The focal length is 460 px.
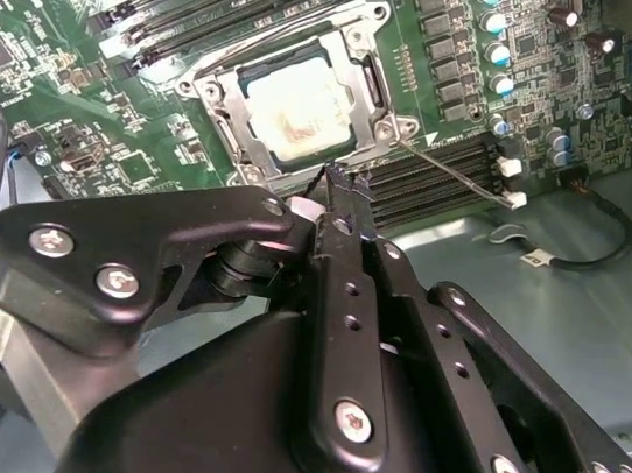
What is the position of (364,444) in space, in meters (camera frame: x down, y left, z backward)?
(0.027, -0.006, -0.061)

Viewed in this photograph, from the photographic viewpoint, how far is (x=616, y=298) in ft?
0.631

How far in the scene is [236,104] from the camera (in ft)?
0.693

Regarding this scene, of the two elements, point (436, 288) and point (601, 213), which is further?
point (601, 213)

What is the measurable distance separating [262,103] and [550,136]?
14.2 centimetres

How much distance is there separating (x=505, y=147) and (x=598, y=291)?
7.4 cm

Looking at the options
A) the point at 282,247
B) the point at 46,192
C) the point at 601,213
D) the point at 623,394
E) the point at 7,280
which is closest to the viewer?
the point at 7,280

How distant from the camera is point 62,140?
0.746ft

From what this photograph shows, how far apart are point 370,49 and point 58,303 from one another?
17.5 cm

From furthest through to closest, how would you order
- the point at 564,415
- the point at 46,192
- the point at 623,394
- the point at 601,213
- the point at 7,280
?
the point at 46,192 > the point at 601,213 > the point at 623,394 > the point at 564,415 > the point at 7,280

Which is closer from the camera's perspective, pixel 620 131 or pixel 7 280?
pixel 7 280

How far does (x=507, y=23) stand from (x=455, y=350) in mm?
168

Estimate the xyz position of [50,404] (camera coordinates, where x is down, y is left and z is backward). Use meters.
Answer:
(0.023, 0.037, -0.064)

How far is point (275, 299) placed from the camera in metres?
0.113

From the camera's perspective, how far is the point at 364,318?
0.283ft

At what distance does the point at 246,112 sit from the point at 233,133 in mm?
13

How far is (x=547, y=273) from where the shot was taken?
21.6cm

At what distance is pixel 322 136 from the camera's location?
0.724ft

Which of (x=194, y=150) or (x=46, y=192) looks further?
(x=46, y=192)

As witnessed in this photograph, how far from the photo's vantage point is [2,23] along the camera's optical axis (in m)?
0.195

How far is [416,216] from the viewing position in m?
0.256

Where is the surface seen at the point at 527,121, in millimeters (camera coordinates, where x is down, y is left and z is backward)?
(-56, -103, -224)
